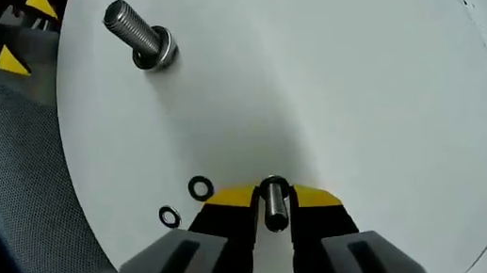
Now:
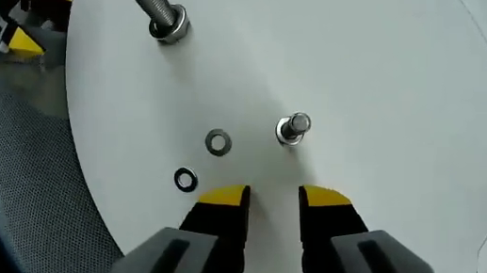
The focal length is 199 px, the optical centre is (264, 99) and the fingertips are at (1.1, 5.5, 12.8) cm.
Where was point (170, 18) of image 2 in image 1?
[154, 46]
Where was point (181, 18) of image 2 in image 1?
[166, 45]
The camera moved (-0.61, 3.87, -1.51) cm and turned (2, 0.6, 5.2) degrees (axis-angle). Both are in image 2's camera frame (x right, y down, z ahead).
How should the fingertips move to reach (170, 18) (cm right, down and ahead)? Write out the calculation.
Match in image 1: (154, 46)
Lens distortion: too large to triangulate
Depth ~ 13.8 cm
Right of the camera ~ -7.7 cm
Down from the camera ~ -6.6 cm
Offset = (right, down, depth) - fingertips = (-7.7, -6.6, 13.8) - (1.1, 5.5, 12.8) = (-8.8, -12.1, 1.0) cm
Would the fingertips close on that exact spot? no
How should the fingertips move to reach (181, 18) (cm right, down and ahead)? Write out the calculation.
Match in image 1: (166, 45)
Lens distortion: too large to triangulate
Depth ~ 14.6 cm
Right of the camera ~ -7.0 cm
Down from the camera ~ -6.8 cm
Offset = (right, down, depth) - fingertips = (-7.0, -6.8, 14.6) - (1.1, 5.5, 12.8) = (-8.1, -12.3, 1.8) cm
Would the fingertips close on that exact spot? no
